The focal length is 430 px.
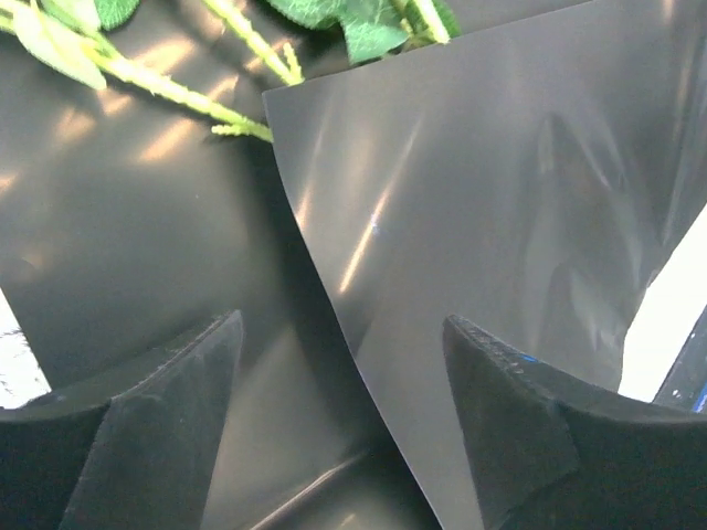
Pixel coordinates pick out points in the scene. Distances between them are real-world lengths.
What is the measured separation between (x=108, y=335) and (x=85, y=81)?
92 millimetres

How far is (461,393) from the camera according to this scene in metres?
0.127

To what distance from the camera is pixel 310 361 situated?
0.209 m

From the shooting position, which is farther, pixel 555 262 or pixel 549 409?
pixel 555 262

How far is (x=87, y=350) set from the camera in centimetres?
16.5

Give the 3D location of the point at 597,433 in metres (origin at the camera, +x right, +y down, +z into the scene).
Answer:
(0.035, 0.023, 0.059)

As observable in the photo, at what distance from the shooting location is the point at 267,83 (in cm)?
17.7

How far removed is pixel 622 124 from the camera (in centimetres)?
28.5

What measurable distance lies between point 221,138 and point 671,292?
0.364 m

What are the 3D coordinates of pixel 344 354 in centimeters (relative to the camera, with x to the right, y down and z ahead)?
(0.0, 4.3, 21.7)

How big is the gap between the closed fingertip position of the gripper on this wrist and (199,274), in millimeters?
68

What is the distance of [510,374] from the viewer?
9.0cm

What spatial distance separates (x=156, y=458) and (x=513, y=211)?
224 millimetres

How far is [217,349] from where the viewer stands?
4.87 inches

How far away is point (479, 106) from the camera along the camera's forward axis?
0.222 m

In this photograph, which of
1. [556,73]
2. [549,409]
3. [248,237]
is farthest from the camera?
[556,73]

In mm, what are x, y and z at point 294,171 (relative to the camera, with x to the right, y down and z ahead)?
(-19, -37, 164)

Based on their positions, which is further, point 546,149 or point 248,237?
point 546,149

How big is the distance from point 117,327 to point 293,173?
9.1 cm

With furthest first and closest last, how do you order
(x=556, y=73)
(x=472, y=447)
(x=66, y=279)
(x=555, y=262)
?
(x=555, y=262) > (x=556, y=73) > (x=66, y=279) > (x=472, y=447)

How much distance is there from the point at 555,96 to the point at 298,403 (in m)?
0.226

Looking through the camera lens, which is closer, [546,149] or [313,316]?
[313,316]

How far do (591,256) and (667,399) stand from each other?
0.615 feet

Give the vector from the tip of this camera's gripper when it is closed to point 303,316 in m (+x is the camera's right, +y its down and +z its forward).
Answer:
(-0.018, 0.004, 0.054)

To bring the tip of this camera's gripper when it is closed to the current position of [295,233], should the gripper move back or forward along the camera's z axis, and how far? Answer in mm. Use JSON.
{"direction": "forward", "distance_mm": 46}

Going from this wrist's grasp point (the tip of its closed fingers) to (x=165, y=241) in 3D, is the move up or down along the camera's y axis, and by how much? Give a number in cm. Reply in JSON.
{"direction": "up", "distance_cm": 2.9}

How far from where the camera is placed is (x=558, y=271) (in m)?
0.278
